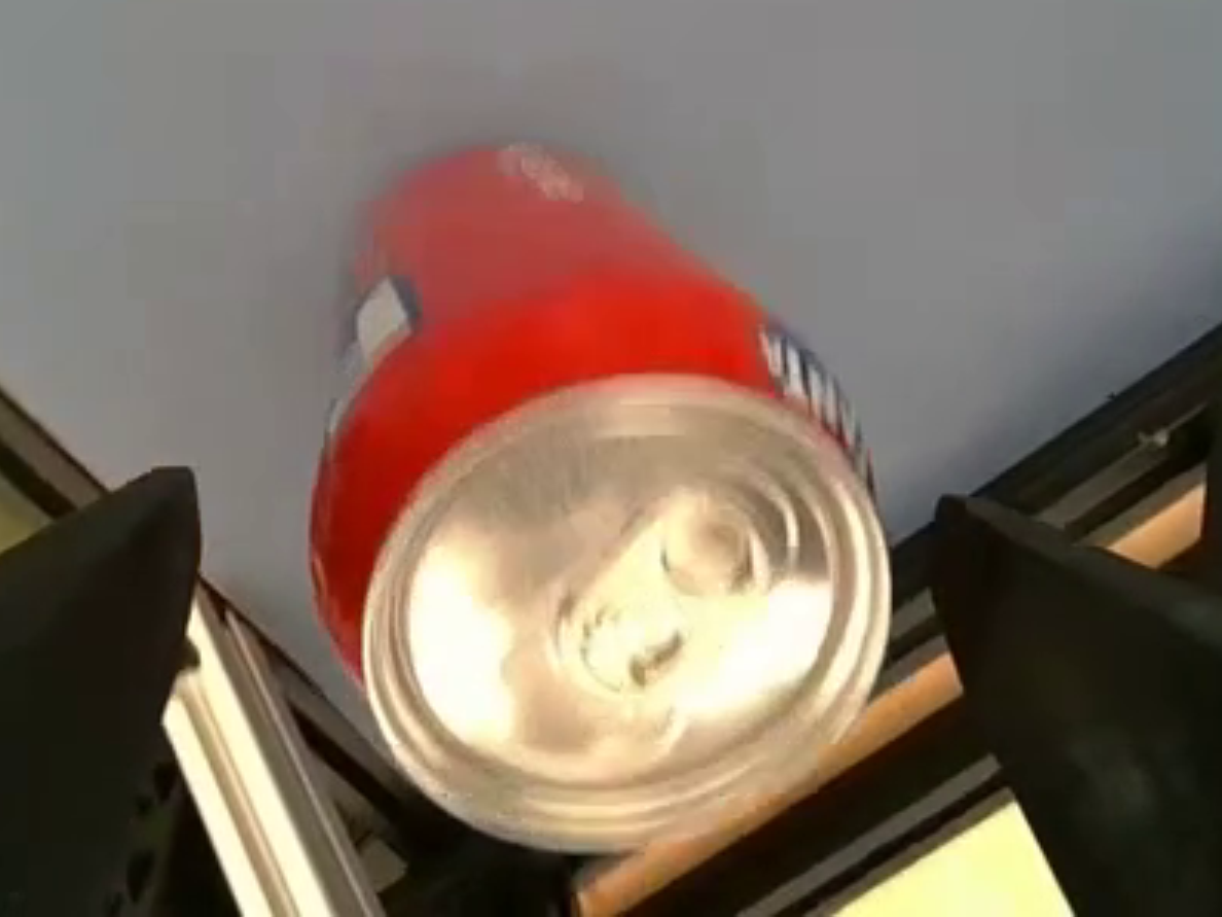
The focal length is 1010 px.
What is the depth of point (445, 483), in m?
0.097
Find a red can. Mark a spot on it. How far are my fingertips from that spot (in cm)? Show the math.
Where the fingertips would meet: pixel (583, 537), depth ≈ 10.9 cm
Red can: pixel (584, 532), depth ≈ 10.0 cm
Ahead = object depth - fingertip depth = 10.0 - 10.9 = -0.9 cm
Right of the fingertips ≈ -0.1 cm
Down from the fingertips ≈ -0.2 cm
Straight-line distance = sqrt(ahead^2 + right^2 + down^2) = sqrt((-0.9)^2 + (-0.1)^2 + (-0.2)^2) = 0.9 cm
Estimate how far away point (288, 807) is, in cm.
20.6
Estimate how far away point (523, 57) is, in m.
0.194
